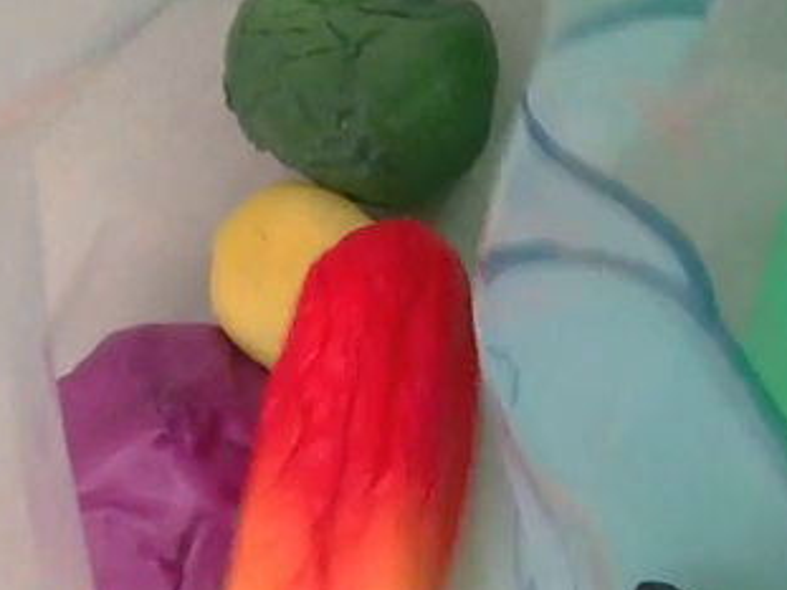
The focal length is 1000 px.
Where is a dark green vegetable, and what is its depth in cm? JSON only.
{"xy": [363, 74], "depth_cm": 23.5}
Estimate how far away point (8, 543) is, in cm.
32.4
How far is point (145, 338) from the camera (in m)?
0.26
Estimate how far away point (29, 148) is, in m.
0.34
